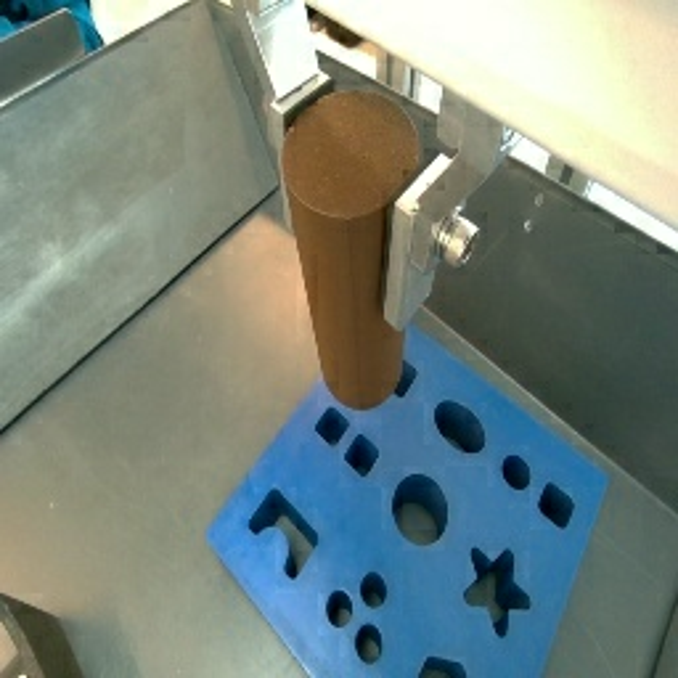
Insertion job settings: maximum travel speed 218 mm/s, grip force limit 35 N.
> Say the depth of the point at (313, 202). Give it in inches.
4.5
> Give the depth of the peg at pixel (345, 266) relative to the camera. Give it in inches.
4.9
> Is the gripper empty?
No, it holds something.
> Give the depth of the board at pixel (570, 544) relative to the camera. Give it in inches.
12.0
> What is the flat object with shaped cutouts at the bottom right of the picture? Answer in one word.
Board
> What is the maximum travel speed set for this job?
The maximum travel speed is 218 mm/s.
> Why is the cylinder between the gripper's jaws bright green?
The cylinder is not green; it is brown.
